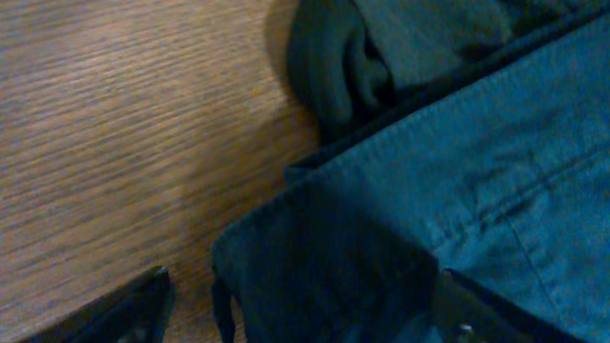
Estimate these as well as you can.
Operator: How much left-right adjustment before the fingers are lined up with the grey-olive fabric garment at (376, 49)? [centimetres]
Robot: Right 2.5 centimetres.
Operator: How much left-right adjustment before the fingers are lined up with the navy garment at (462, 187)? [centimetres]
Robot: Right 5.1 centimetres.
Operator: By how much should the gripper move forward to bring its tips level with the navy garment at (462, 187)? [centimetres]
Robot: About 1.5 centimetres.
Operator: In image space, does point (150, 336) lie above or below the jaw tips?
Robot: Below.
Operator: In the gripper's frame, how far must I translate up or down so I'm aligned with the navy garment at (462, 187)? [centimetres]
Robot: Up 2.6 centimetres.
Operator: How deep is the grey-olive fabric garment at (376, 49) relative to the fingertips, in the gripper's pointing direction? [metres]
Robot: About 0.040 metres.
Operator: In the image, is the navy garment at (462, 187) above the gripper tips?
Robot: Yes.
